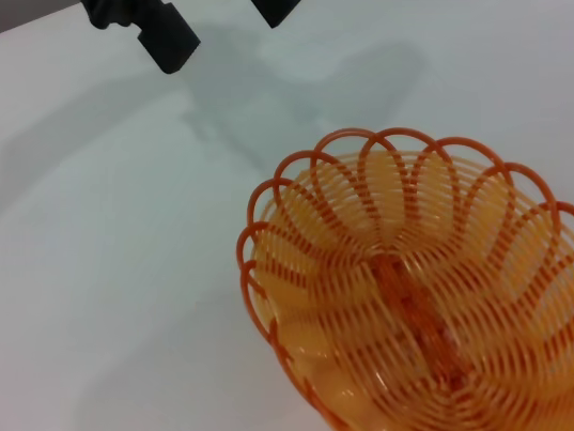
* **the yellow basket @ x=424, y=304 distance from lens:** 0.29 m.
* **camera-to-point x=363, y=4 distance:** 0.55 m.
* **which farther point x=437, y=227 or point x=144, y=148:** Point x=144, y=148.
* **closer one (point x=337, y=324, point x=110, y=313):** Point x=337, y=324.
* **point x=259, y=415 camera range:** 0.29 m.
